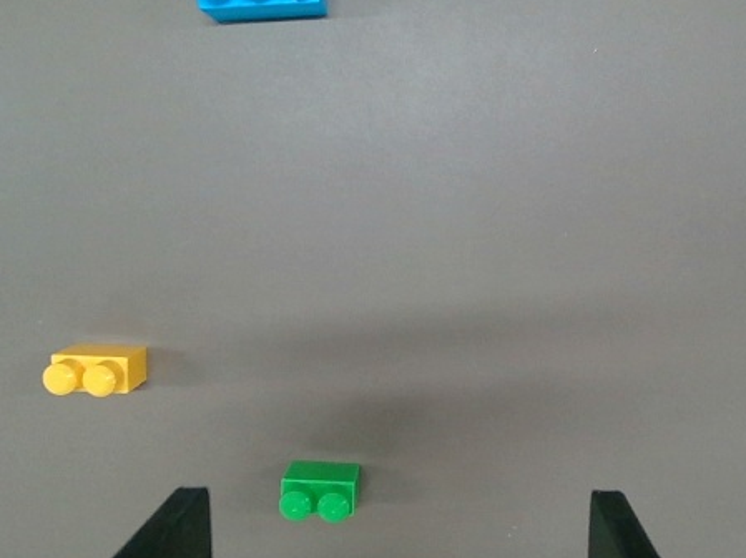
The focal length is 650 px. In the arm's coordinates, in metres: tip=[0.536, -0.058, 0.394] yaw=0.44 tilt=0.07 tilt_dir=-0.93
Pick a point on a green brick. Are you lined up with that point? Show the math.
Green brick: at (319, 490)
Spot straight below the gripper: (425, 261)
Gap right in the image: about -0.093 m
Gap up in the image: about -0.186 m
Image right, in the arm's axes = (cos(yaw), sin(yaw)) = (cos(0.44), sin(0.44)) = (0.905, 0.426)
Image up, in the arm's axes = (-sin(yaw), cos(yaw)) = (-0.426, 0.905)
Move = gap right * image right + gap up * image up = -0.093 * (0.905, 0.426) + (-0.186) * (-0.426, 0.905) = (-0.005, -0.208) m
New position = tip + move = (0.536, -0.058) + (-0.005, -0.208) = (0.531, -0.266) m
Distance to move = sqrt((-0.005)^2 + (-0.208)^2) = 0.208 m
Lined up (within 0.02 m)? 0.208 >= 0.02, so no
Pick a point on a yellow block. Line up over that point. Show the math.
Yellow block: at (95, 376)
Spot straight below the gripper: (425, 261)
Gap right in the image: about -0.267 m
Gap up in the image: about -0.079 m
Image right, in the arm's axes = (cos(yaw), sin(yaw)) = (cos(0.44), sin(0.44)) = (0.905, 0.426)
Image up, in the arm's axes = (-sin(yaw), cos(yaw)) = (-0.426, 0.905)
Move = gap right * image right + gap up * image up = -0.267 * (0.905, 0.426) + (-0.079) * (-0.426, 0.905) = (-0.208, -0.185) m
New position = tip + move = (0.536, -0.058) + (-0.208, -0.185) = (0.328, -0.243) m
Distance to move = sqrt((-0.208)^2 + (-0.185)^2) = 0.278 m
Lined up already (within 0.02 m)? 0.278 >= 0.02, so no
